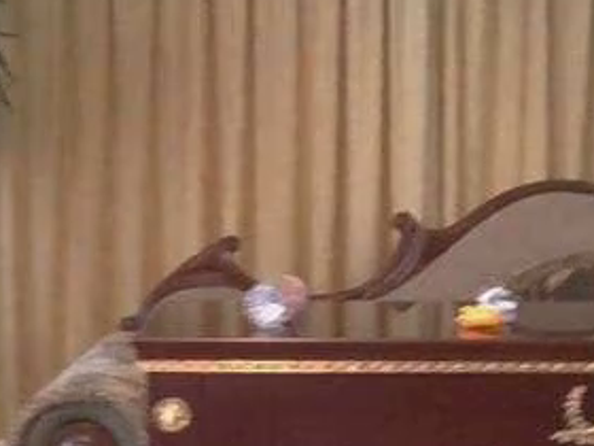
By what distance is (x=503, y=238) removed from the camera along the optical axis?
2.665m

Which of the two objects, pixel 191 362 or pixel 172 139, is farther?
pixel 172 139

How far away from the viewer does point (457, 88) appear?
326.2 cm

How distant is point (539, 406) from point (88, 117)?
7.944 ft

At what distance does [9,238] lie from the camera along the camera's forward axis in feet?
10.193

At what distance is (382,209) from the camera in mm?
3177

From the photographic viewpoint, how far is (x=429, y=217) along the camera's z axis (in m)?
3.154

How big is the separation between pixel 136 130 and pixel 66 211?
405 mm

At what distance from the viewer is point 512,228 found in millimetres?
2676

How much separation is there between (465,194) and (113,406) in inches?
76.52

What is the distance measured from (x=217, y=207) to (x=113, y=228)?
1.325 feet

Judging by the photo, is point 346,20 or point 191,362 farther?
point 346,20

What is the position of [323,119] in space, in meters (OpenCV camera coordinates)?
(0.097, -0.383, 3.194)

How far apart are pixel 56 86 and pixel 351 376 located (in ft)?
7.854

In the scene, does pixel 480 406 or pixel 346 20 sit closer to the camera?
pixel 480 406

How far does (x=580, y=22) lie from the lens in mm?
3297

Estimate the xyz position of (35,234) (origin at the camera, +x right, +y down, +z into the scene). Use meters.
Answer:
(-0.996, 0.046, 3.128)

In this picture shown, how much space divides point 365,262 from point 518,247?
0.696m

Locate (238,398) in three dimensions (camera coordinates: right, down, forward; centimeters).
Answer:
(-7.5, 22.4, 105.1)

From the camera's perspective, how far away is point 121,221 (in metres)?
3.157

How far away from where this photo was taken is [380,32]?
319.0cm
